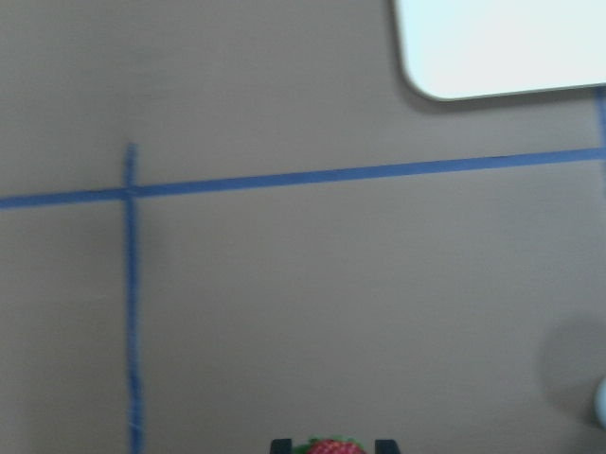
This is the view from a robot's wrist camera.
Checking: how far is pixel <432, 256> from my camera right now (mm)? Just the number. 364
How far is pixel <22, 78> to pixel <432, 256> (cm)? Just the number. 36.3
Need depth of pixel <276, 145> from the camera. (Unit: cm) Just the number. 36.3
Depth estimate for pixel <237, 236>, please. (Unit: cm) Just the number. 35.4
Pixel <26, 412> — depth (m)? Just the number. 0.330
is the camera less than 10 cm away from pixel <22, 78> No
